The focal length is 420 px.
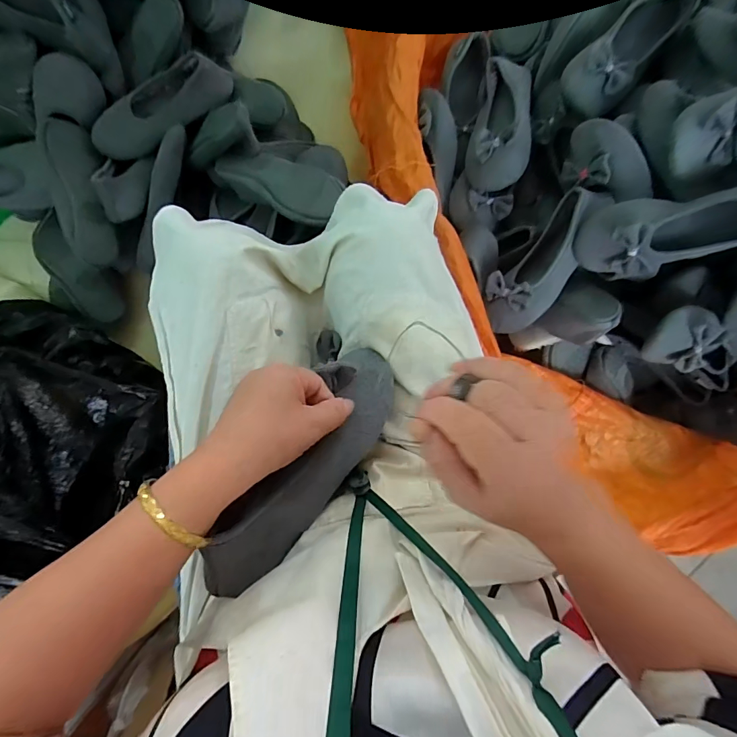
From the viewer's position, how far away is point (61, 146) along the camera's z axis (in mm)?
659

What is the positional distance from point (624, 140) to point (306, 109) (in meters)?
0.620

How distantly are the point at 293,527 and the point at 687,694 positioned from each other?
27.7 cm

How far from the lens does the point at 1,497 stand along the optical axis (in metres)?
0.544

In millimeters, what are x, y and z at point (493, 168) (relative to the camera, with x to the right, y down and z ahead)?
(199, -317, 662)

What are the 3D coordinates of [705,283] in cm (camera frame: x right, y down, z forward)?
(53.1, -13.4, 65.7)

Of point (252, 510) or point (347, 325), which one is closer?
point (252, 510)

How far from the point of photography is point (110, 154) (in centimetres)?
68.8

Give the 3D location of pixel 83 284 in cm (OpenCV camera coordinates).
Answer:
(-52.4, -15.5, 76.5)

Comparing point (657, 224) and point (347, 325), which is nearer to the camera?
point (347, 325)

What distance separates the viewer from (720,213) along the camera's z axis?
0.529m

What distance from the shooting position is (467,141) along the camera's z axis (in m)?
0.727

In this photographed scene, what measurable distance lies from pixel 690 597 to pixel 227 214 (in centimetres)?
76.6

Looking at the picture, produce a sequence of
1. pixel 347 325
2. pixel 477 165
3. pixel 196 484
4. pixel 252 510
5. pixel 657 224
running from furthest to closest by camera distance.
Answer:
pixel 477 165 > pixel 657 224 > pixel 347 325 > pixel 252 510 > pixel 196 484

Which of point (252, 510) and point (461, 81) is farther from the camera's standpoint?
point (461, 81)

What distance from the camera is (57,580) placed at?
0.794 ft

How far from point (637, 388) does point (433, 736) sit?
79.6cm

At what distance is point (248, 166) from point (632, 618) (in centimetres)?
69.9

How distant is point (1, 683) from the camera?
0.702 ft

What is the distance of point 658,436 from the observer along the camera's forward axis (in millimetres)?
684

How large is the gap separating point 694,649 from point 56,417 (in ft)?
2.463

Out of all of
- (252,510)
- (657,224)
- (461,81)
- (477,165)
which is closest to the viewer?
(252,510)

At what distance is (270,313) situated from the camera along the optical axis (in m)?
0.423
